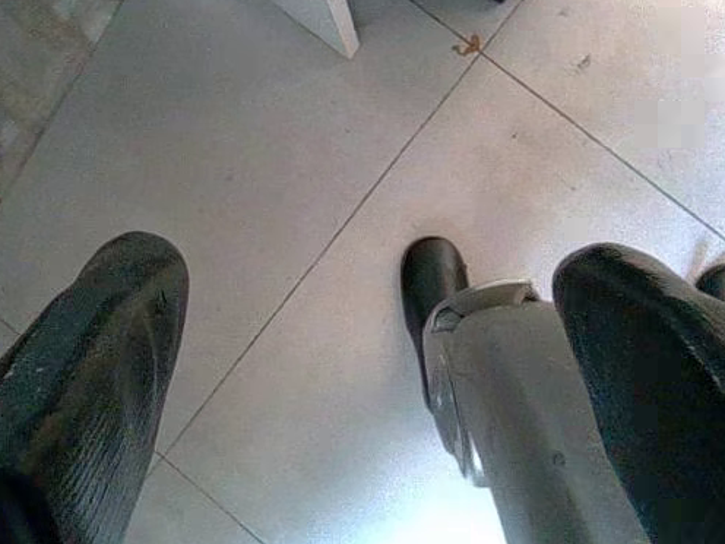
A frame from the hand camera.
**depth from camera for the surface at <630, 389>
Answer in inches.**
roughly 3.3in

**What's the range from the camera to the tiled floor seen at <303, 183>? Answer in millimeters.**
roughly 635mm

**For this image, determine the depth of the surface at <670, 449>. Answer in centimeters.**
roughly 7.5cm

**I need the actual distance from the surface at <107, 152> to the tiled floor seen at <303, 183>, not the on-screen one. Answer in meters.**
roughly 0.230m

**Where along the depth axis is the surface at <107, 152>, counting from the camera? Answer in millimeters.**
roughly 655mm

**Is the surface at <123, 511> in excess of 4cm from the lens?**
yes

